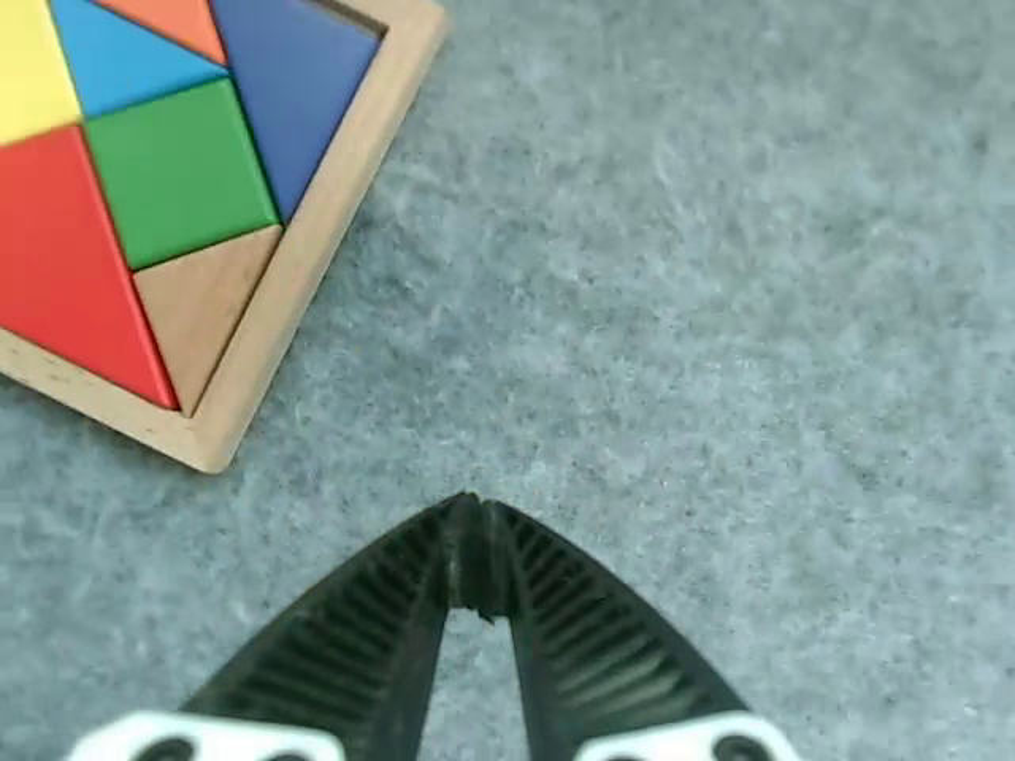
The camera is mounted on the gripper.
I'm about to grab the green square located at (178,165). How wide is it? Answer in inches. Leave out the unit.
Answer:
1.4
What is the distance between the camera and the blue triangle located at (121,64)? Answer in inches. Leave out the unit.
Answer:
6.4
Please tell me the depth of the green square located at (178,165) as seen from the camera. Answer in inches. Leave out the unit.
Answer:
6.4
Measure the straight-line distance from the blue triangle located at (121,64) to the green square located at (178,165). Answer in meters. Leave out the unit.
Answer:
0.027
